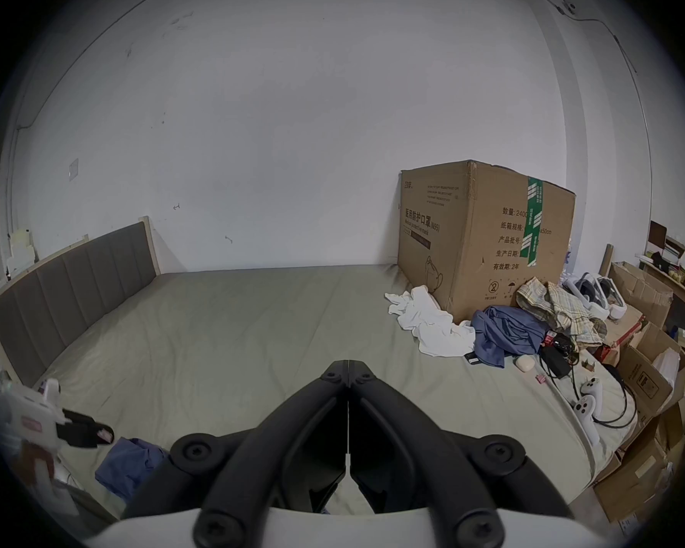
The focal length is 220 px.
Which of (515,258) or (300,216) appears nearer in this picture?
(515,258)

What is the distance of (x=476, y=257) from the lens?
530mm

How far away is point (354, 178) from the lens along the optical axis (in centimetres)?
101.2

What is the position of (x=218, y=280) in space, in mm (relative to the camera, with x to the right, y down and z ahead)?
(-618, 32, 981)

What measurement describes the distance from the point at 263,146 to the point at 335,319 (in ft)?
2.926

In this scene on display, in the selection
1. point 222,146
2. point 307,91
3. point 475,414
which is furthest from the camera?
point 222,146

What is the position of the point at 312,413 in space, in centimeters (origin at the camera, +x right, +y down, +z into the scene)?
(-1.1, 4.9, 6.7)

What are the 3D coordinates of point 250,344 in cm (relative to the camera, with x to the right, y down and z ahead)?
(-25.9, 19.7, 56.1)

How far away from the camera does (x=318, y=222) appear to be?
3.576 ft

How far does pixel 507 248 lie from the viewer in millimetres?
519

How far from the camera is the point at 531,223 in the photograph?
0.491 metres

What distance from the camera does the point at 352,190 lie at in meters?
1.036

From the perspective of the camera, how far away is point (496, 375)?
0.412m

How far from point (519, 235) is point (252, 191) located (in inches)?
45.27

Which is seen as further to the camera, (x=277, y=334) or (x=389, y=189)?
(x=389, y=189)

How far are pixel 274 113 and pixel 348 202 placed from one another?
602 mm

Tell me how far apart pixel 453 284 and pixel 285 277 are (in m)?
0.734

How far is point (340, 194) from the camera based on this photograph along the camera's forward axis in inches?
40.96

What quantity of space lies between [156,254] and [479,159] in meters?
2.059

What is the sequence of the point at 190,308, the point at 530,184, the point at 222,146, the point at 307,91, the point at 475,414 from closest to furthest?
the point at 475,414 < the point at 530,184 < the point at 190,308 < the point at 307,91 < the point at 222,146

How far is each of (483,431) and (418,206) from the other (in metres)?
0.784

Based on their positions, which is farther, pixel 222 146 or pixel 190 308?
pixel 222 146

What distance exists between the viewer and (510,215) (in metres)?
0.482
